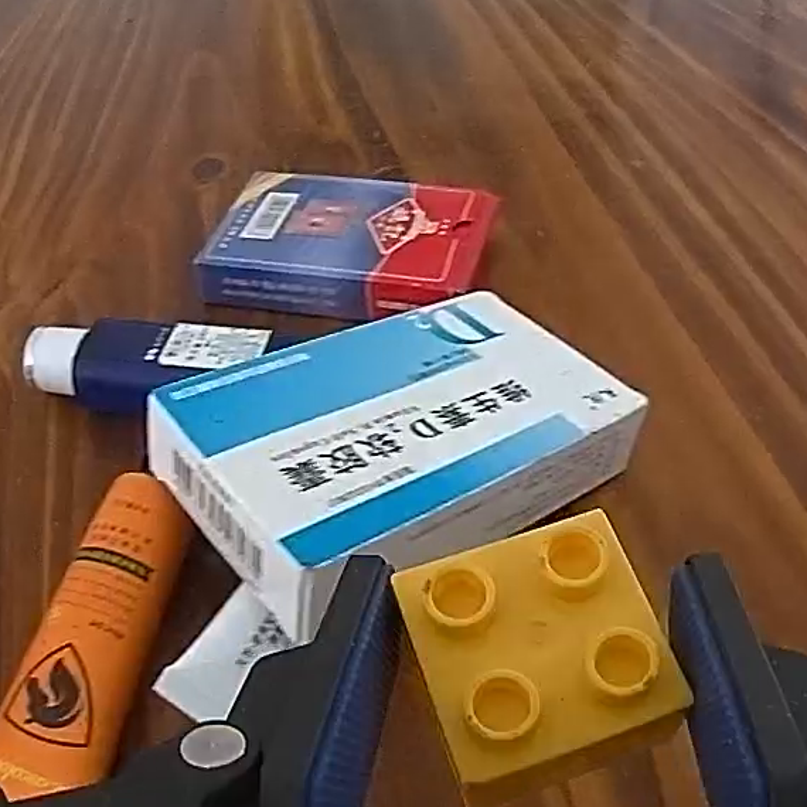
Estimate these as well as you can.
[request] Which would the camera see as farther away: the white cap or the red-and-blue pack?
[a] the white cap
[b] the red-and-blue pack
[reply] b
[request] What's the range from the camera to the yellow toy brick?
[a] 104mm
[b] 73mm
[reply] a
[request] Need depth of the blue-and-white box seen at (x=418, y=436) from the camera.
[a] 522mm
[b] 317mm
[c] 193mm
[d] 117mm
[reply] c
[request] Edge to edge, how wide is the yellow toy brick? No need to be exact.
[reply] 30mm
